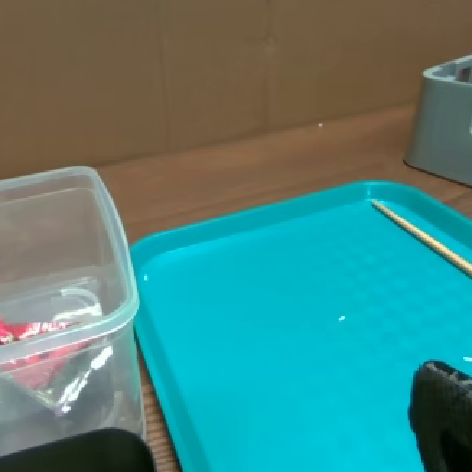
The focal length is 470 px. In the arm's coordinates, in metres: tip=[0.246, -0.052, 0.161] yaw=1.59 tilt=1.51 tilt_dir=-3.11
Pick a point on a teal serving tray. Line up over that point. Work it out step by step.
Teal serving tray: at (305, 312)
Going straight down, the gripper lands: below the image
Gap right in the image ≈ 0.075 m
Gap up in the image ≈ 0.202 m
Image right, in the arm's axes = (cos(yaw), sin(yaw)) = (cos(1.59), sin(1.59)) = (-0.019, 1.000)
Image up, in the arm's axes = (-sin(yaw), cos(yaw)) = (-1.000, -0.019)
Move = gap right × image right + gap up × image up = 0.075 × (-0.019, 1.000) + 0.202 × (-1.000, -0.019) = (-0.203, 0.071) m
Target = tip + move = (0.246, -0.052) + (-0.203, 0.071) = (0.043, 0.019) m
Length of the move = √((-0.203)² + 0.071²) = 0.215 m
Lined up already (within 0.02 m)? 0.215 ≥ 0.02, so no
